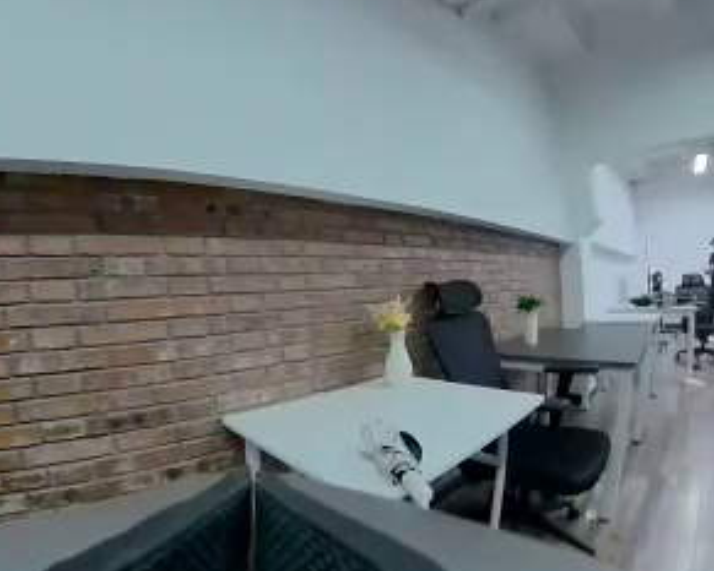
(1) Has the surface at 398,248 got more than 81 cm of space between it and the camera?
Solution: yes
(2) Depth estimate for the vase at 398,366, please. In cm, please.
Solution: It's about 134.5 cm away.
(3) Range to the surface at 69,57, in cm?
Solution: Close to 62.8 cm.
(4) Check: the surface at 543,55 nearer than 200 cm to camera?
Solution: no
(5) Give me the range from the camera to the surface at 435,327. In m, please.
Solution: That's 1.558 m.
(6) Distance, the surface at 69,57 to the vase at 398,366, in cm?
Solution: Roughly 138.0 cm.
